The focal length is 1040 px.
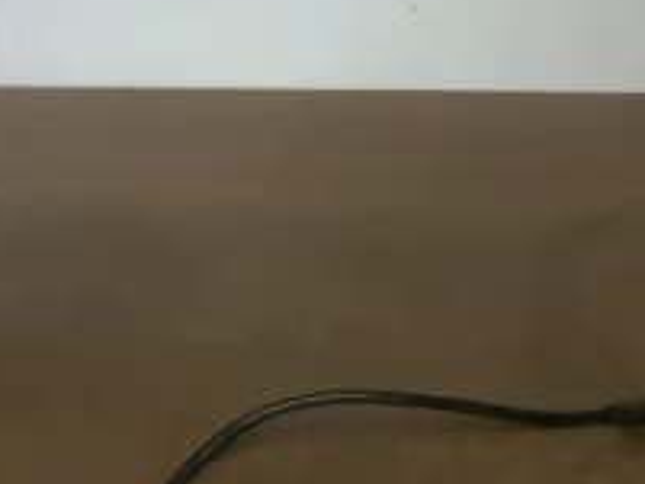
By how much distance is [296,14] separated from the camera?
622 mm

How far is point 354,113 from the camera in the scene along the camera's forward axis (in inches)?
23.86

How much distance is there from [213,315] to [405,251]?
88 mm

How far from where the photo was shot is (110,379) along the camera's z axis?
416 mm

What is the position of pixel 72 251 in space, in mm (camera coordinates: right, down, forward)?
(-109, 4, 502)

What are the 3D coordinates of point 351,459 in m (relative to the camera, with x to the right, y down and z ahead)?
(0.011, 0.074, 0.360)

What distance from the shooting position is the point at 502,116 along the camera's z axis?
588 mm

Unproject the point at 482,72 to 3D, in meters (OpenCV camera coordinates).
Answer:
(0.096, -0.101, 0.613)

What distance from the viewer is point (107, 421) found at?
0.395 metres

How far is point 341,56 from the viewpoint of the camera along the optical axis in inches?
24.76

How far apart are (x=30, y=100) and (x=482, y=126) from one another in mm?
275

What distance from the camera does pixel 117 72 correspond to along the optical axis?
26.27 inches

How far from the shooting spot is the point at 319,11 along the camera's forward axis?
61.8 centimetres

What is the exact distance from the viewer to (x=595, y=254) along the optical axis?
0.452 metres

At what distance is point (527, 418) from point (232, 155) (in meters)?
0.265

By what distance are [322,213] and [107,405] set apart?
0.152 meters

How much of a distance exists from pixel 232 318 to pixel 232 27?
0.251 meters
